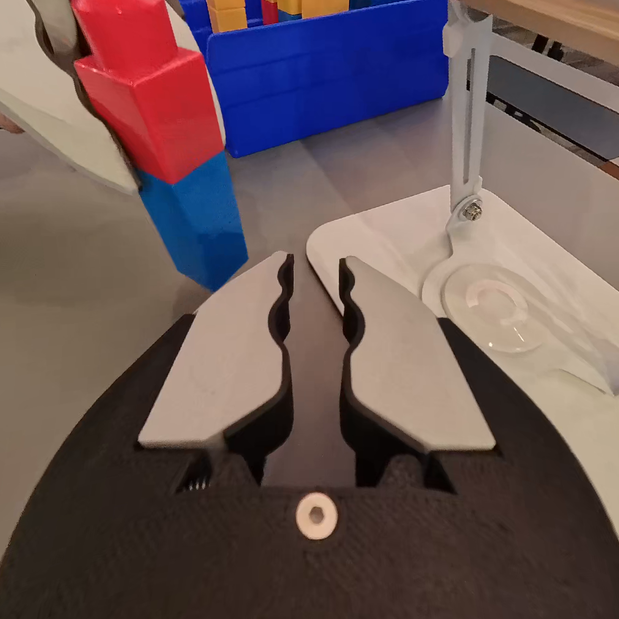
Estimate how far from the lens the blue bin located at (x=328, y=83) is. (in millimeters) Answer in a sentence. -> From the viewpoint of this photo, the blue bin located at (x=328, y=83) is 287 millimeters away.
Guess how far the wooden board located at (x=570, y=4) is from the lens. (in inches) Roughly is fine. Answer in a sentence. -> The estimated depth of the wooden board located at (x=570, y=4) from the camera is 3 inches.
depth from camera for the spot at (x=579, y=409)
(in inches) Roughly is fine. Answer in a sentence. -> The camera sees the spot at (x=579, y=409) at a depth of 7 inches.
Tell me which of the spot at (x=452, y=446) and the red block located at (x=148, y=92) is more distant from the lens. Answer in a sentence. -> Of the spot at (x=452, y=446) and the red block located at (x=148, y=92), the one with the larger depth is the red block located at (x=148, y=92).
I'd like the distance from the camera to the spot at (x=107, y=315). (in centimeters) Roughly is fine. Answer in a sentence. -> The spot at (x=107, y=315) has a depth from the camera of 21 centimeters.
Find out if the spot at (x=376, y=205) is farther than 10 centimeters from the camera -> yes
